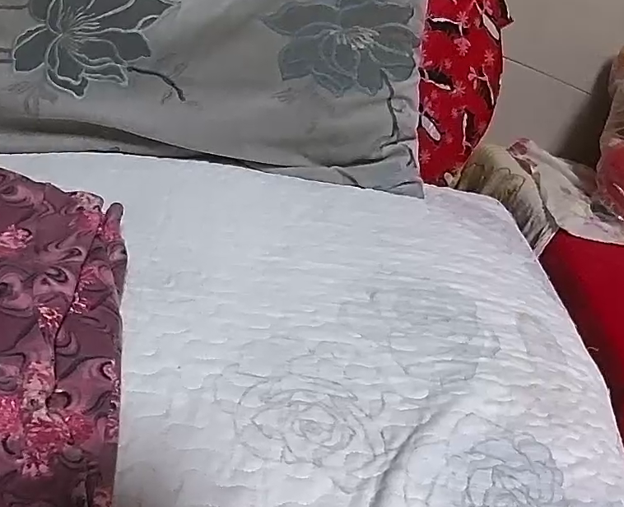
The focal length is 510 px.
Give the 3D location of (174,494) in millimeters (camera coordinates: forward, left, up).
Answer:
(207, 61, -109)

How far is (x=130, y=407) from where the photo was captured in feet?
0.785

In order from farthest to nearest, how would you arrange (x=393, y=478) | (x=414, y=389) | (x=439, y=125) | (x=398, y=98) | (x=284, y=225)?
(x=439, y=125) → (x=398, y=98) → (x=284, y=225) → (x=414, y=389) → (x=393, y=478)

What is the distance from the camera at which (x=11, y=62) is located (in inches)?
17.07

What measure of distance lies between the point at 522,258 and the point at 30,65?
20.62 inches

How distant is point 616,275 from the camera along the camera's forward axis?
0.563m

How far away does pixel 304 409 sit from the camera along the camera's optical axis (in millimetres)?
263

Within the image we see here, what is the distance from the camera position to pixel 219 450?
0.231 metres

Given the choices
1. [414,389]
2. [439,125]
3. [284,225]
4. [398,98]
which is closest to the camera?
[414,389]

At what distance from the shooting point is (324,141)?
509 millimetres

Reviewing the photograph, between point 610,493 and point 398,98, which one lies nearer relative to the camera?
point 610,493

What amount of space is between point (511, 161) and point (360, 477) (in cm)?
72.1

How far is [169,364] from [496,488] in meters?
0.196

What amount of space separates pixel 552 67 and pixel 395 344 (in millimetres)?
783

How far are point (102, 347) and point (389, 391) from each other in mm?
163

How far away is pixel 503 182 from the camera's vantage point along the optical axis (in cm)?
78.5

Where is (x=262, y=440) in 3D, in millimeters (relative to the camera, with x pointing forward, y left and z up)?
(241, 24, -93)

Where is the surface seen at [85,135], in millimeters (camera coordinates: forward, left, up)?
(480, 223, 132)

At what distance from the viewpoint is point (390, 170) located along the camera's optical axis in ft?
1.732

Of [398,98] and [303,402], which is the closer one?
[303,402]

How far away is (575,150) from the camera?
0.922 meters

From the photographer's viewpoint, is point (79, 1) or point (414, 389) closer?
point (414, 389)

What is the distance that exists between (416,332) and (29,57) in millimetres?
445
